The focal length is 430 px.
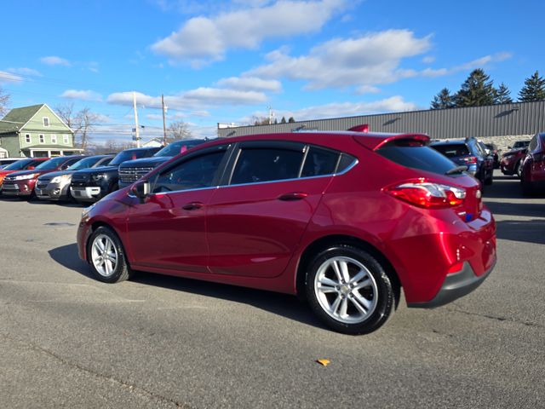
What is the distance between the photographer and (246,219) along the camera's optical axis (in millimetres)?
3879

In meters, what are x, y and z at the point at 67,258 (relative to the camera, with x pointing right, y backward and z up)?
(-3.17, -6.59, -0.84)

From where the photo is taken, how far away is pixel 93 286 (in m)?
5.12

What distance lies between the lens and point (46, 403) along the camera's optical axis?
2.69m

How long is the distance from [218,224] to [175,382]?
1.56m

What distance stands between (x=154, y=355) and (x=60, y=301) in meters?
1.94

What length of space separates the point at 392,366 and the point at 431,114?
39.1 m

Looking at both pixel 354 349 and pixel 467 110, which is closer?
pixel 354 349

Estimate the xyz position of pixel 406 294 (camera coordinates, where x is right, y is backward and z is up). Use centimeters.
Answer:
(104, -331, -70)

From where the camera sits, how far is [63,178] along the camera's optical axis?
14.0m

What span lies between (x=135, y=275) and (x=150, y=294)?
2.72 ft

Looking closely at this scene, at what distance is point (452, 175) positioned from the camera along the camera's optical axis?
3584 mm

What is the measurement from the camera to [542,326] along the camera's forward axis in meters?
3.58

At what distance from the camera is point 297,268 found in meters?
3.70

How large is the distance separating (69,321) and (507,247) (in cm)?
588

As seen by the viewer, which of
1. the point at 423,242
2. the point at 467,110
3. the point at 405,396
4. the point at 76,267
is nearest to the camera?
the point at 405,396

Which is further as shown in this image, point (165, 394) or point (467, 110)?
point (467, 110)

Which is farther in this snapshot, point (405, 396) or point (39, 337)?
point (39, 337)

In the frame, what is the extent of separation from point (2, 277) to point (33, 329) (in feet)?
7.30

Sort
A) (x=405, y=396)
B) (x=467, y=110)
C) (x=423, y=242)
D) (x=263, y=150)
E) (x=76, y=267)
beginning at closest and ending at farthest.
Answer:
1. (x=405, y=396)
2. (x=423, y=242)
3. (x=263, y=150)
4. (x=76, y=267)
5. (x=467, y=110)

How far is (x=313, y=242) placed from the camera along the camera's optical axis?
141 inches

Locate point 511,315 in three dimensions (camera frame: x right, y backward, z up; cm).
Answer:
(215, -383, -100)

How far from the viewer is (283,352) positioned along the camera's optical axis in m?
3.28
